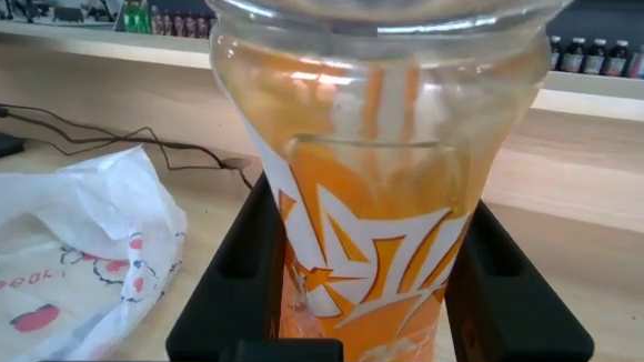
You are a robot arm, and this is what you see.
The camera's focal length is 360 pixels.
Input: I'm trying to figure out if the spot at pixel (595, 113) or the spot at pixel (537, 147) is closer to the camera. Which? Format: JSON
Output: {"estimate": "spot at pixel (595, 113)"}
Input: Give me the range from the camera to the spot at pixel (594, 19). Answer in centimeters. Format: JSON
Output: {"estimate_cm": 151.0}
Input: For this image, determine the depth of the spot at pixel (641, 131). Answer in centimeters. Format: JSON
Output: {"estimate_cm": 35.6}
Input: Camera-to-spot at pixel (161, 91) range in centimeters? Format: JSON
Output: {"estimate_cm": 58.3}
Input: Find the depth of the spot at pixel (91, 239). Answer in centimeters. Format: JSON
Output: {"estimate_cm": 35.6}
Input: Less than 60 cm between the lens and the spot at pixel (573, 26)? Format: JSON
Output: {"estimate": false}
